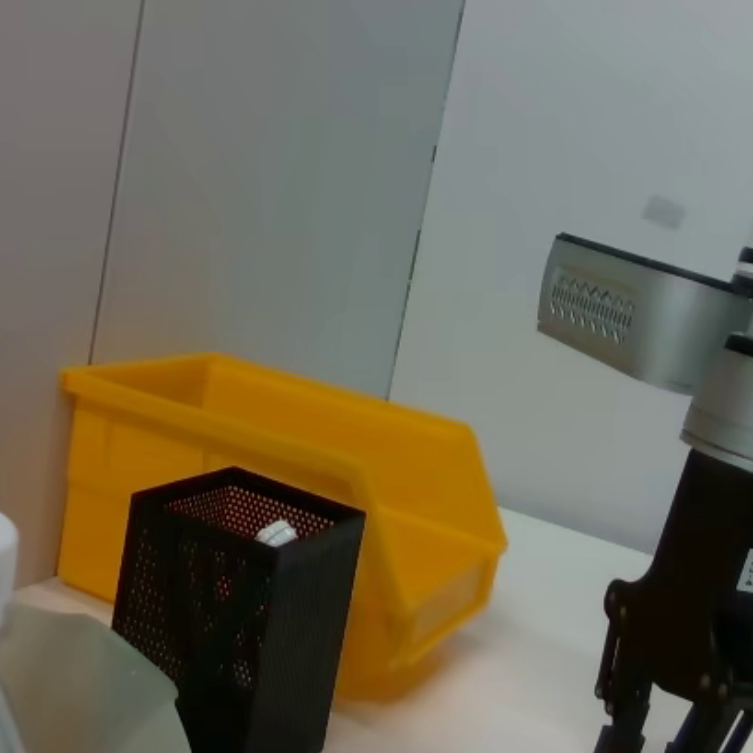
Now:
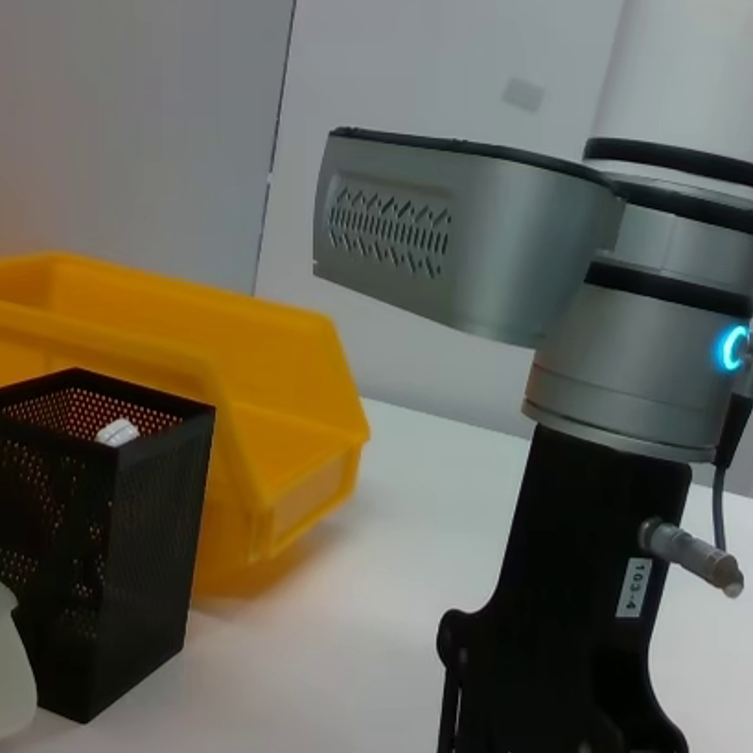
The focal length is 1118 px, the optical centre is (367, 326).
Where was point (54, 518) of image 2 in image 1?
[214, 612]
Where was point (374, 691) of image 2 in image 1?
out of view
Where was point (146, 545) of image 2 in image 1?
[297, 644]
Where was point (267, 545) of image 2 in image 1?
[407, 652]
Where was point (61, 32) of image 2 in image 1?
[230, 150]
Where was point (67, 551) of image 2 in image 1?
[224, 645]
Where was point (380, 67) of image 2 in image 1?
[521, 182]
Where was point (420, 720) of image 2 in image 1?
out of view
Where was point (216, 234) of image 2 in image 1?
[357, 338]
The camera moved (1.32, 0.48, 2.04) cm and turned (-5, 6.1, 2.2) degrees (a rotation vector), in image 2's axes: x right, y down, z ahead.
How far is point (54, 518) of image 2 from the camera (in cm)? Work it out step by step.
In image 1: (214, 612)
Lens distortion: small
With the camera's turn undone = (214, 612) rotated by (5, -6.1, -2.2) degrees = (104, 523)
Shift in x = 104 - 54 = 50 px
Pixels from centre = 104 - 367 = -263 px
Depth = (focal length * move right - pixels from centre * move ahead) / shift = (1118 * 1.32 - (-263) * 2.04) / 50 = (1475.76 - (-536.52)) / 50 = 2012.28 / 50 = 40.2 cm
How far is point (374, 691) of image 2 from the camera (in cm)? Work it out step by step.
In image 1: out of view, so can't triangulate
Depth ≈ 47.7 cm
